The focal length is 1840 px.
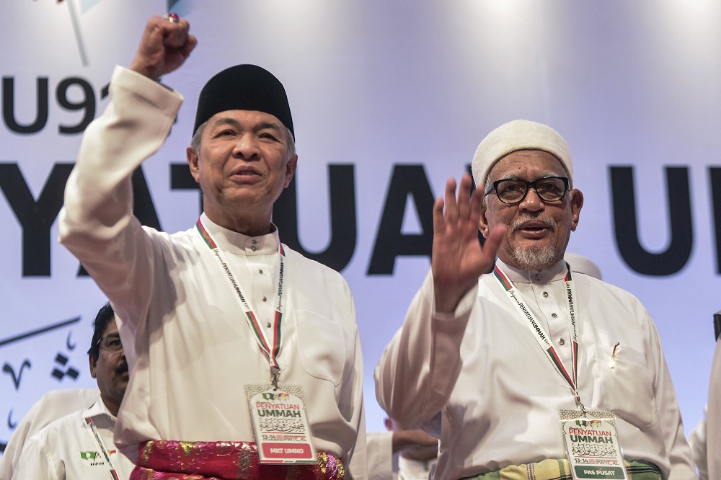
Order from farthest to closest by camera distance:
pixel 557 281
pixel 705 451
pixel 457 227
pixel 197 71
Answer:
pixel 197 71 > pixel 705 451 > pixel 557 281 > pixel 457 227

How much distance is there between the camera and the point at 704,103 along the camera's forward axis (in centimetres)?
1063

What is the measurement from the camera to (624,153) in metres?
10.4

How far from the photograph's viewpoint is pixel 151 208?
31.3 ft

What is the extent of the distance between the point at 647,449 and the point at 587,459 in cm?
42

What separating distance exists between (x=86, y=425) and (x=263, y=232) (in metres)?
2.21

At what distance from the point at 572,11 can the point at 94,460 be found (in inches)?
175

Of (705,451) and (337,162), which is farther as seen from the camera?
(337,162)

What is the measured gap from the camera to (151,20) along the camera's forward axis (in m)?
4.64

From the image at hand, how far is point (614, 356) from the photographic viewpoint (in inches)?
235

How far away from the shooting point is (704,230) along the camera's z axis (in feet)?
34.0

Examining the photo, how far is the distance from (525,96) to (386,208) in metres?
1.11

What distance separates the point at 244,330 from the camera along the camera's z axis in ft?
17.2

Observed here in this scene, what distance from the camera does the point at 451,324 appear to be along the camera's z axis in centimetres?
505

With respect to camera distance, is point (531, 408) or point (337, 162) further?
point (337, 162)

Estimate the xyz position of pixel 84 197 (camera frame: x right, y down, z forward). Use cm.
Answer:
(-66, -10, 441)

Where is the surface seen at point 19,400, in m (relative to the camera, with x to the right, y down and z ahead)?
(-1.66, 0.78, 8.95)

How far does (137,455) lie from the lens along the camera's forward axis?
5086 mm

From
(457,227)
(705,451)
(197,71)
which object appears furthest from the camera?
(197,71)

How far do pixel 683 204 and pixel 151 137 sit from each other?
20.3 ft

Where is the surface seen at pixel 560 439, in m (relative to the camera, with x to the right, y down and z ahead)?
(0.60, 0.60, 5.50)

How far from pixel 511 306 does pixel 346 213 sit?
367cm

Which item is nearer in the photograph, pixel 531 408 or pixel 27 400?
pixel 531 408
